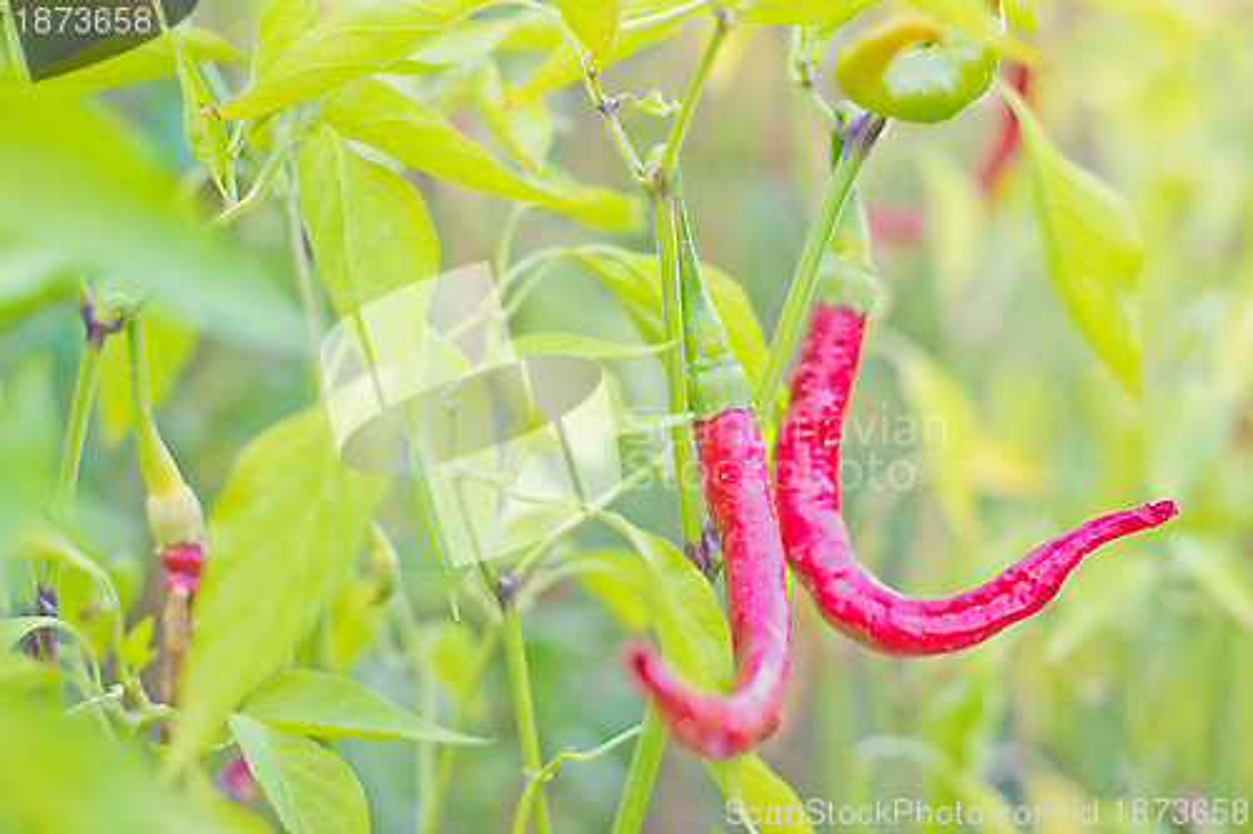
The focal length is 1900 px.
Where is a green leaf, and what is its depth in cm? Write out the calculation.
Position in the image: (269, 567)
Opposite edges: (176, 767), (329, 427)
Apparent size = √((329 - 176)² + (767 - 427)²) = 373 px
True size ≈ 6.9 cm
Depth = focal length · true size / apparent size = 1900 · 6.9 / 373 = 35.1 cm
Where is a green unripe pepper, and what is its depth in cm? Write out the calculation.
Position in the image: (918, 71)
Opposite edges: (835, 76), (996, 66)
Apparent size = √((996 - 835)² + (76 - 66)²) = 161 px
True size ≈ 3.5 cm
Depth = focal length · true size / apparent size = 1900 · 3.5 / 161 = 41.3 cm
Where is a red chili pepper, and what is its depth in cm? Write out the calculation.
Position in the image: (740, 544)
Opposite edges: (680, 199), (735, 755)
Apparent size = √((735 - 680)² + (755 - 199)²) = 559 px
True size ≈ 12.3 cm
Depth = focal length · true size / apparent size = 1900 · 12.3 / 559 = 41.8 cm
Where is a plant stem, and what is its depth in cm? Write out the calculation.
Position in the image: (675, 364)
Opposite edges: (657, 191), (690, 544)
Apparent size = √((690 - 657)² + (544 - 191)²) = 355 px
True size ≈ 7.8 cm
Depth = focal length · true size / apparent size = 1900 · 7.8 / 355 = 41.7 cm
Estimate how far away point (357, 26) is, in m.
0.39
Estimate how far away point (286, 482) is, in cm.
36.0
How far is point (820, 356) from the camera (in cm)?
47.6
